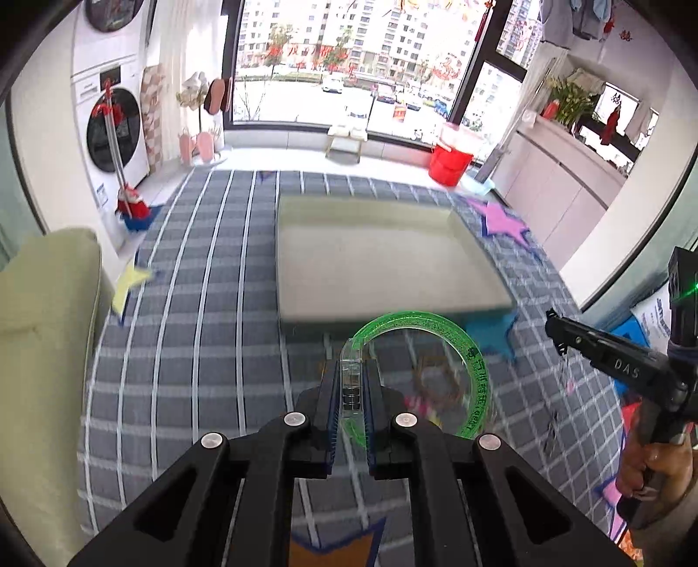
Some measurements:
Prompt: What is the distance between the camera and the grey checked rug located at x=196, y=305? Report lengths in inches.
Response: Somewhere near 10.1 inches.

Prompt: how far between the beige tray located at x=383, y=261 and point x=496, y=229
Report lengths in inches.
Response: Around 12.2 inches, point to point.

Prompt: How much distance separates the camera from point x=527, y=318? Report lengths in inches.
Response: The depth is 13.7 inches.

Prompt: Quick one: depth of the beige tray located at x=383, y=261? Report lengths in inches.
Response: 13.7 inches.

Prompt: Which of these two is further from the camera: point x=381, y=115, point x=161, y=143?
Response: I'd go with point x=381, y=115.

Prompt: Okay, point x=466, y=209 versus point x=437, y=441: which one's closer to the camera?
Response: Point x=437, y=441 is nearer.

